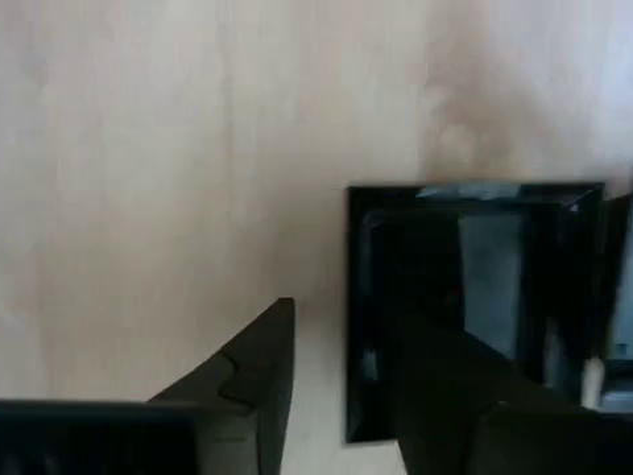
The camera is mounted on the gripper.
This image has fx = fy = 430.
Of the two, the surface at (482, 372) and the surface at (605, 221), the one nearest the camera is the surface at (482, 372).
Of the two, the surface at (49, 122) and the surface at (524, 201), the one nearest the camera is the surface at (49, 122).
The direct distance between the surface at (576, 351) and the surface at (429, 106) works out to 3 inches.
